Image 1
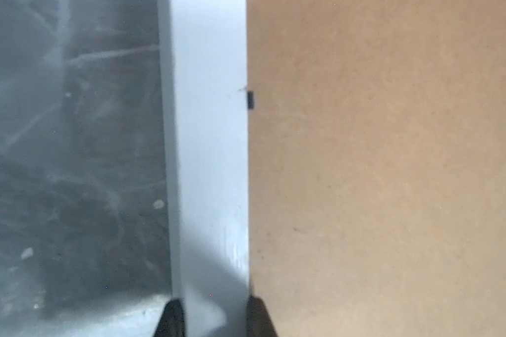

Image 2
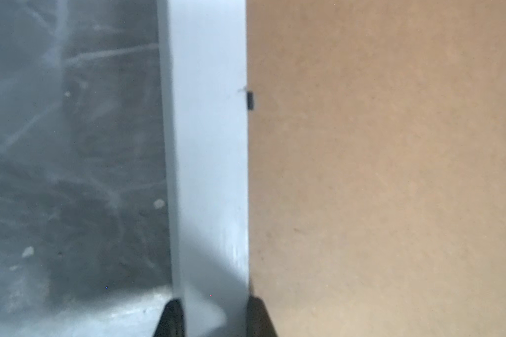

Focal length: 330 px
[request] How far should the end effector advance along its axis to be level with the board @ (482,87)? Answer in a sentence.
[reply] Projected onto the approach axis, the distance from the fingertips to the board @ (482,87) comes to 1.3 in.
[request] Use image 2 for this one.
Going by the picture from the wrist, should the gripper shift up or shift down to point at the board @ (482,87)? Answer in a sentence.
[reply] Pointing the TCP at the board @ (482,87) means moving it in the image up.
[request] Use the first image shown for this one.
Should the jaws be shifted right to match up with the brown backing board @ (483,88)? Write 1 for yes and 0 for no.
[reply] 1
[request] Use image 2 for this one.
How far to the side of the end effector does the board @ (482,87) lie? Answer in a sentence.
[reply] The lateral offset of the board @ (482,87) from the gripper fingertips is 3.2 in to the right.
